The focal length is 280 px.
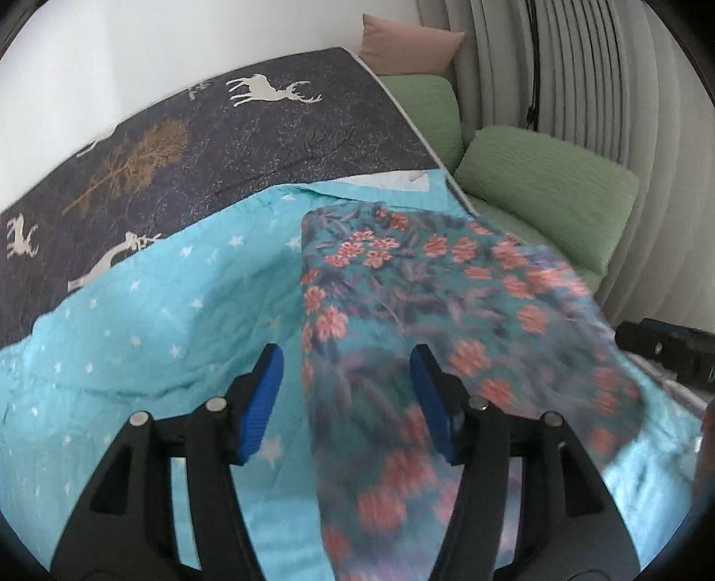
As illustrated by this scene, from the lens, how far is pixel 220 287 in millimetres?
425

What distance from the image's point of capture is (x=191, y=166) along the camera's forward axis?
0.530 metres

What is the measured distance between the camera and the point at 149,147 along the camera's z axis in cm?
52.6

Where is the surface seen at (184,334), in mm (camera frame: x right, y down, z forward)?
(-258, 82, 382)

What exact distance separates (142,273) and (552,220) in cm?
89.0

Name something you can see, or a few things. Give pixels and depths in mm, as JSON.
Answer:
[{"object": "bed", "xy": [148, 322], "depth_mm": 374}]

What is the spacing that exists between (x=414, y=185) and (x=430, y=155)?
0.155m

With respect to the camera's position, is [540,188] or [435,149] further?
[435,149]

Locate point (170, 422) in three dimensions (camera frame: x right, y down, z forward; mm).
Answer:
(-57, 45, 67)

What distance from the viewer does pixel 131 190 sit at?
1.617 ft

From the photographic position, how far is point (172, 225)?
476 mm

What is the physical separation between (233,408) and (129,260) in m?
0.514

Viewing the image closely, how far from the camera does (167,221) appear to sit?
480 millimetres

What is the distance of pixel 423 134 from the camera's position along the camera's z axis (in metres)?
0.721

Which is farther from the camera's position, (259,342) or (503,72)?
(503,72)

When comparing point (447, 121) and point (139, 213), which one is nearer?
point (139, 213)

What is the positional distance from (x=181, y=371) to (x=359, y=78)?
34.01 inches

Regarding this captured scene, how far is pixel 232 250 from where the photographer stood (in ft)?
1.493
